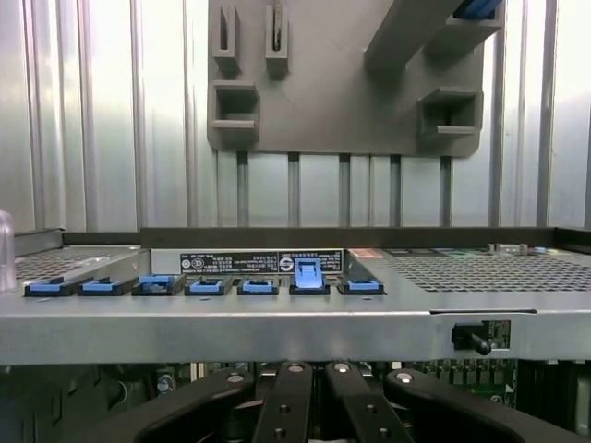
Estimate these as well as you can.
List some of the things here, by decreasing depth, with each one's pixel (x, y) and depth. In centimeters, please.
- gray plastic tool holder: [404, 77]; 27.6 cm
- green circuit board: [493, 379]; 27.6 cm
- blue and black latch: [308, 280]; 15.0 cm
- blue and black latch: [153, 284]; 14.2 cm
- blue and black latch: [247, 286]; 14.2 cm
- blue and black latch: [346, 286]; 14.2 cm
- blue and black latch: [99, 287]; 13.9 cm
- blue and black latch: [57, 287]; 13.8 cm
- metal server chassis: [410, 323]; 11.9 cm
- black toggle switch: [475, 336]; 11.9 cm

